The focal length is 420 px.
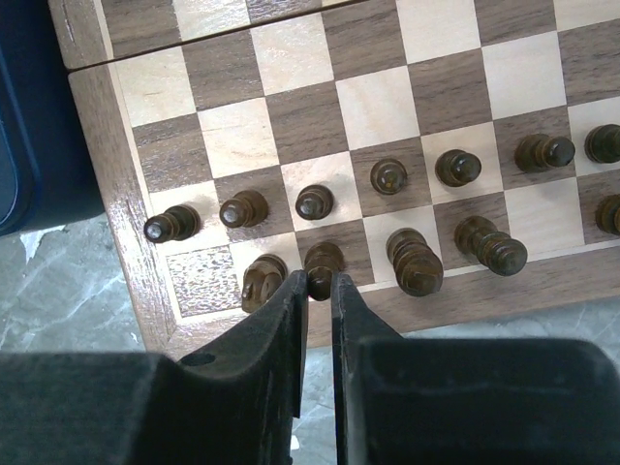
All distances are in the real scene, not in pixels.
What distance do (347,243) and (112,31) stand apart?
0.448 ft

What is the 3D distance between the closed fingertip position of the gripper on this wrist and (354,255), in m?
0.041

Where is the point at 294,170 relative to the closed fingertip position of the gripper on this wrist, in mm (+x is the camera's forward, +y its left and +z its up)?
(35, 11, 45)

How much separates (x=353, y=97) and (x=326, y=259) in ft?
0.227

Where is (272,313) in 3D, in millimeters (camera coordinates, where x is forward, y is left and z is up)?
(105, 9, -20)

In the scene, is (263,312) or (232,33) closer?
(263,312)

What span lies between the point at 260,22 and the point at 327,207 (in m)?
0.083

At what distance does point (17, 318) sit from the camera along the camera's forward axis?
242mm

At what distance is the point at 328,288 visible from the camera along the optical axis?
0.150 metres

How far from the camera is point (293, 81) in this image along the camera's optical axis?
0.585 feet

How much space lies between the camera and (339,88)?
6.94 inches

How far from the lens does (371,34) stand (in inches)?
6.75

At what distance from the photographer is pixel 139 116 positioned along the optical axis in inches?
7.45

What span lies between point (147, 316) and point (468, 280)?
14.9 centimetres

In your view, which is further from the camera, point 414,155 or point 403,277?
point 414,155

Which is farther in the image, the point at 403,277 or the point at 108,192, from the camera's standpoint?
the point at 108,192

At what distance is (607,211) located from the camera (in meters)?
0.163

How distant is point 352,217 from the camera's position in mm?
184

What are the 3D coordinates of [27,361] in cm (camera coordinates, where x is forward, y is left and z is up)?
(3.5, 2.3, -1.0)

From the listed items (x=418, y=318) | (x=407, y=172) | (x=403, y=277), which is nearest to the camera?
(x=403, y=277)

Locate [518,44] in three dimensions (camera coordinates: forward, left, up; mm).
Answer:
(164, -85, 77)

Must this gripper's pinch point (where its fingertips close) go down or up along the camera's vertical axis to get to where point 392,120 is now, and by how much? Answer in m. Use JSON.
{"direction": "up", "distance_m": 0.065}

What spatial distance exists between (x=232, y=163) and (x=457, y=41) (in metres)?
0.107

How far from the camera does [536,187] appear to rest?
17.2 centimetres

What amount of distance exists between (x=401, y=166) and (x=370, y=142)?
0.022 metres

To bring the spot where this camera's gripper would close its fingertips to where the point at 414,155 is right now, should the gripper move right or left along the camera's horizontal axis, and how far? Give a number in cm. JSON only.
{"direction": "right", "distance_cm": 4.0}

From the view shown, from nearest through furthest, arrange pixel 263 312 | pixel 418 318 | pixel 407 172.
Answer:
pixel 263 312, pixel 407 172, pixel 418 318
